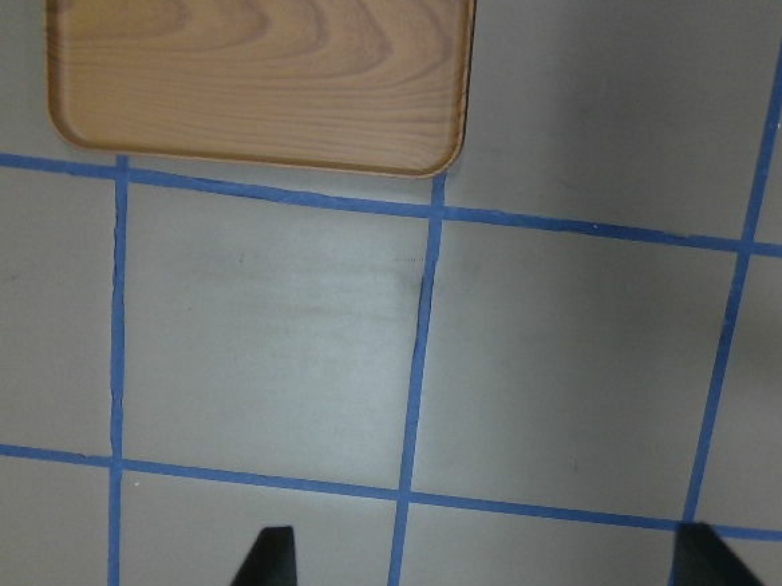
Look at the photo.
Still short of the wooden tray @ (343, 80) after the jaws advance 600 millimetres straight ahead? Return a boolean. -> false
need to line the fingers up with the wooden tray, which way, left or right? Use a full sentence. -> The wooden tray is positioned to the gripper's left.
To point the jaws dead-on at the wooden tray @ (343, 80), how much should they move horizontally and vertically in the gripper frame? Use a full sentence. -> Shift 78 millimetres left and 199 millimetres up.
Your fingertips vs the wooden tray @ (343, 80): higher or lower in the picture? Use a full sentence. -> In the picture, the fingertips appear lower than the wooden tray @ (343, 80).
